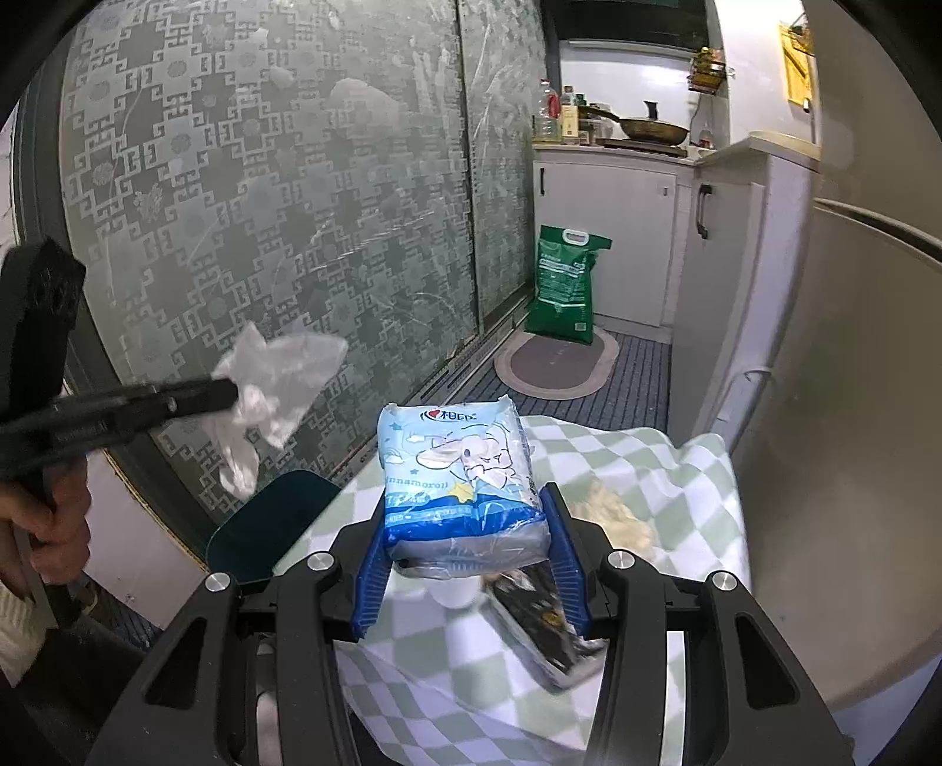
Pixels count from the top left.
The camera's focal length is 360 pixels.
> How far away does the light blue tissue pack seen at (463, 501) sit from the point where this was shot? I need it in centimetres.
About 10.3 centimetres.
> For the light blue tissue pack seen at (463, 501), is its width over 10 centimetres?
No.
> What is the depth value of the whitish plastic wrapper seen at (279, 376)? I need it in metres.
About 0.183 metres.
